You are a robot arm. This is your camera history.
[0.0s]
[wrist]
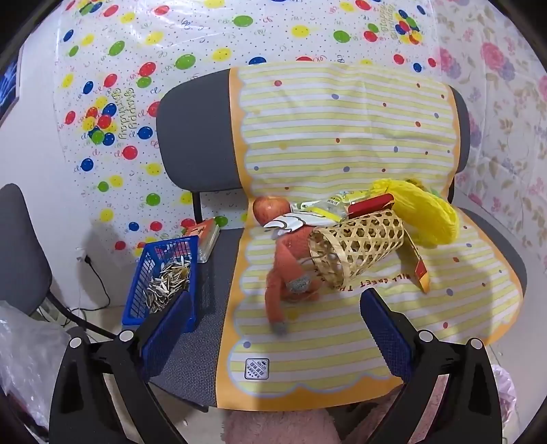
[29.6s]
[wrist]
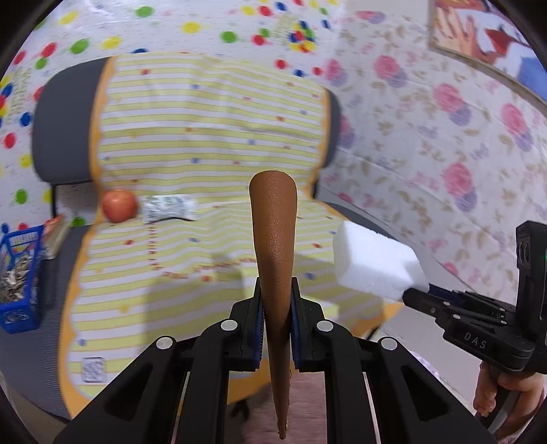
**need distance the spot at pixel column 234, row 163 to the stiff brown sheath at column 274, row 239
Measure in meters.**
about 0.414 meters

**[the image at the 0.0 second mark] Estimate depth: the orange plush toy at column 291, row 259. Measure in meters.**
about 0.265 meters

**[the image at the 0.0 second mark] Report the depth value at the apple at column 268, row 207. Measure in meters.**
about 0.425 meters

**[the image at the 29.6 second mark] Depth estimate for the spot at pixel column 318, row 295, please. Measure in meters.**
about 0.272 meters

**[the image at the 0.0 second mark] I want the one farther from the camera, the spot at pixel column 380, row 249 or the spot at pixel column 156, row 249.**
the spot at pixel column 156, row 249

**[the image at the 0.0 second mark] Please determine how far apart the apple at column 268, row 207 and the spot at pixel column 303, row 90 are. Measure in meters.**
about 0.252 meters

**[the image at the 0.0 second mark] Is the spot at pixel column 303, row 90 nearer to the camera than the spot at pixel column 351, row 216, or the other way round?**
the spot at pixel column 351, row 216

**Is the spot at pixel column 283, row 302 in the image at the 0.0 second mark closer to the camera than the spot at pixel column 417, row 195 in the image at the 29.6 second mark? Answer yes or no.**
yes

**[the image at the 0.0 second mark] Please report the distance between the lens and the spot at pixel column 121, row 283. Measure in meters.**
about 0.715 meters

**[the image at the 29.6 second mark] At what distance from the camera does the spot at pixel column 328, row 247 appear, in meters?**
about 0.385 meters

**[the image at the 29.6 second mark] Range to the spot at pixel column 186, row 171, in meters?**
about 0.399 meters

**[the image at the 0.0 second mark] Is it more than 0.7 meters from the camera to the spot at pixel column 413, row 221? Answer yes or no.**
no

